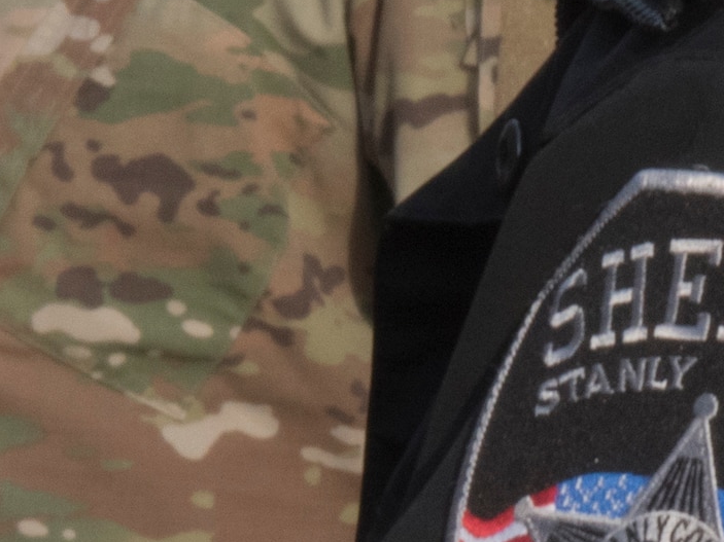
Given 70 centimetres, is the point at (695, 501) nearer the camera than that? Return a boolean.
True

